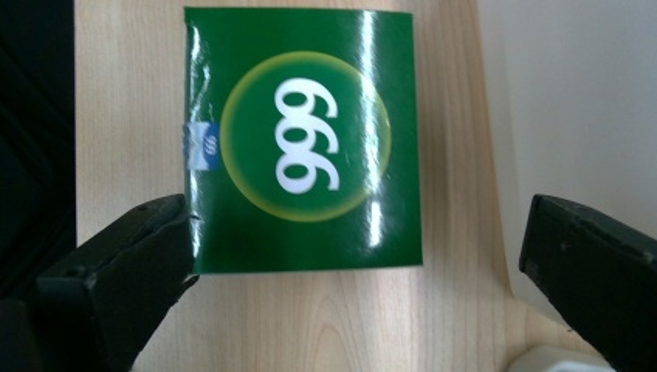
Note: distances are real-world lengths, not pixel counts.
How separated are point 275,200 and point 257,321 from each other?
0.10 metres

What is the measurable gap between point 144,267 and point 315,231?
0.166 feet

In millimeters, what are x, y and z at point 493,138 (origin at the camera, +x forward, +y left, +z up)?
(189, -93, 26)

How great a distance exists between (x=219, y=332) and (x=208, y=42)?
0.461ft

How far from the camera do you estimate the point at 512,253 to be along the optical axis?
0.18 m

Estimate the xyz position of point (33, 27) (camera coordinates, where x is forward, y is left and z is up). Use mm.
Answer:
(278, 244, 131)

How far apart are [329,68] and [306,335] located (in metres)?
0.14

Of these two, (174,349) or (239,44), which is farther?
(174,349)

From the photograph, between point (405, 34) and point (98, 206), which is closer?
point (405, 34)

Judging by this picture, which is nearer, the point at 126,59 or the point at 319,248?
the point at 319,248

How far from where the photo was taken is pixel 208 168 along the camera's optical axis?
105 millimetres

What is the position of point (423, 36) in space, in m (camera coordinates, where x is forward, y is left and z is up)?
(0.191, -0.055, 0.085)

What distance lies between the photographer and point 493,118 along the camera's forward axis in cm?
18.7

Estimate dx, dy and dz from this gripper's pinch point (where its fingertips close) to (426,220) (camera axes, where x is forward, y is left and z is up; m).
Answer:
(0.073, -0.046, -0.013)

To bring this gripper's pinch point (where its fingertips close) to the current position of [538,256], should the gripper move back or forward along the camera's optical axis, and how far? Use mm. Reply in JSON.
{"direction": "back", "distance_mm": 27}

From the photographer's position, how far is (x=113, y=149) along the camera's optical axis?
0.18 m

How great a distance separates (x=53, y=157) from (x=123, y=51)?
0.537 ft

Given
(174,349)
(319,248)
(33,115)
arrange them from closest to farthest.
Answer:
(319,248), (174,349), (33,115)

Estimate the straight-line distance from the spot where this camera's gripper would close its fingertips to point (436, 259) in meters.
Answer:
0.10

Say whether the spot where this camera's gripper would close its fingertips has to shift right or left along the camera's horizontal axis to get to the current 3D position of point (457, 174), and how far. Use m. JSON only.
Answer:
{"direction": "right", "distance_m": 0.064}

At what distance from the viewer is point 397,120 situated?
0.360ft

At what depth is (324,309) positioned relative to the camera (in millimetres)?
179

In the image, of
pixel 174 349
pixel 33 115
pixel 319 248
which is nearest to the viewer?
pixel 319 248

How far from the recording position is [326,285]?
0.18 metres

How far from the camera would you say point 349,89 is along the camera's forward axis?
0.357 feet

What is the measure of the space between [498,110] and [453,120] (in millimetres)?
23

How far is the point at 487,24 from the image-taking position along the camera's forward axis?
0.602 feet
